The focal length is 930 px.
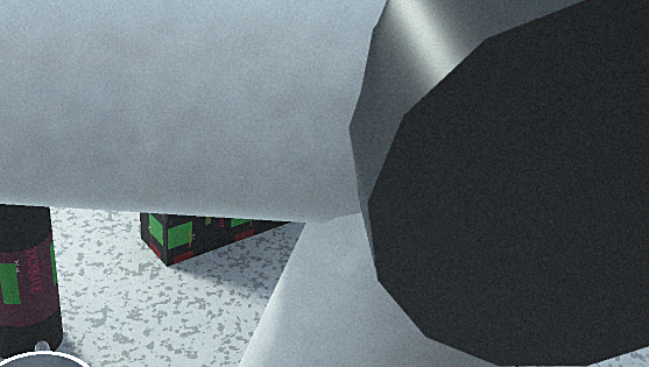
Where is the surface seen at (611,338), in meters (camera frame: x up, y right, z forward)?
(-0.042, 0.077, 0.255)

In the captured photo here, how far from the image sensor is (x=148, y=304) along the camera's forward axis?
0.831 metres

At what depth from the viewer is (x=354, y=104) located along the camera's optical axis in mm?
250

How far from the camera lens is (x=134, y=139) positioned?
10.67 inches

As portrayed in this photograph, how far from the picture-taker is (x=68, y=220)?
36.56 inches

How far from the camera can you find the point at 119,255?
88.8 centimetres

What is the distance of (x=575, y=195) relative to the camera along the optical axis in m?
0.227

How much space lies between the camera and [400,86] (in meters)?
0.219

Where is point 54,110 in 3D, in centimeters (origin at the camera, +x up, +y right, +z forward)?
(2.2, -8.1, 27.5)

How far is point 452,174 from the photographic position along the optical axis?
0.220m

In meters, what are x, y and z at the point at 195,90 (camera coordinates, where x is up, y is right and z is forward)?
(0.026, -0.037, 0.261)

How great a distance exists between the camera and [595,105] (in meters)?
0.214
